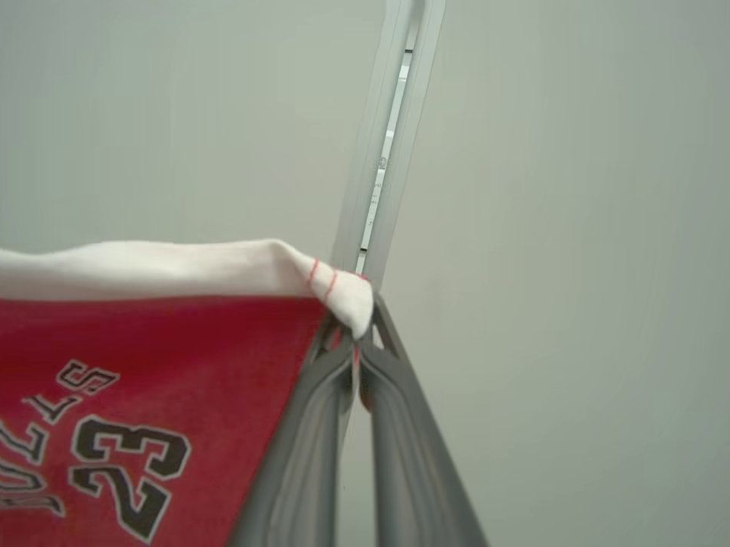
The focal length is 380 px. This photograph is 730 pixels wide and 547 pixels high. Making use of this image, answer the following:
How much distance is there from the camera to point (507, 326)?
420 mm

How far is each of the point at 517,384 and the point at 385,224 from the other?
0.228m

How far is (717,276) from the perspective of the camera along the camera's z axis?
0.407 metres

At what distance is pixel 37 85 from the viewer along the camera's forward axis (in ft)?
1.448

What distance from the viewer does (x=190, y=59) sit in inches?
16.94

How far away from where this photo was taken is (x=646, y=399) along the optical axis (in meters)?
0.417

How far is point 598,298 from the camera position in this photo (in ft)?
1.360

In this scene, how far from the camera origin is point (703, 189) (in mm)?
406

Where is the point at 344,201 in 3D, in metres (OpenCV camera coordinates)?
(-0.024, -0.083, 0.432)

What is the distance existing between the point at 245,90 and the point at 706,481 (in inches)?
26.97

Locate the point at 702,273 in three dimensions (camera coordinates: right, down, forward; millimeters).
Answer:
(356, 0, 407)

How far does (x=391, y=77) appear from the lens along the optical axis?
0.419 meters

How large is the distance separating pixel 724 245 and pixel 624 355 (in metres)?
0.155

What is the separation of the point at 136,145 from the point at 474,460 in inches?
21.57
